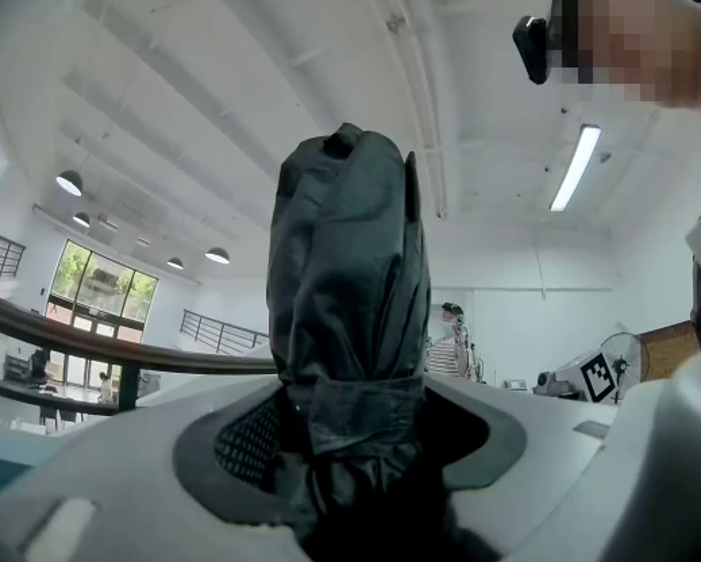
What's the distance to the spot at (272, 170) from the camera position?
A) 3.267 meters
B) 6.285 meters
A
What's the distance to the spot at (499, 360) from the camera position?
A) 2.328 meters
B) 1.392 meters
A
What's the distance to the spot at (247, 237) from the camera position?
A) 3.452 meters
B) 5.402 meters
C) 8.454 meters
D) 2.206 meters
B
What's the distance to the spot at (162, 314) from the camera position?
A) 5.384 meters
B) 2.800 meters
A
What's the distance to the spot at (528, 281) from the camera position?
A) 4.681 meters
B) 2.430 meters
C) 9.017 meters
B
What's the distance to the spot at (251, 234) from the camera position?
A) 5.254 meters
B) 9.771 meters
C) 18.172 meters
A
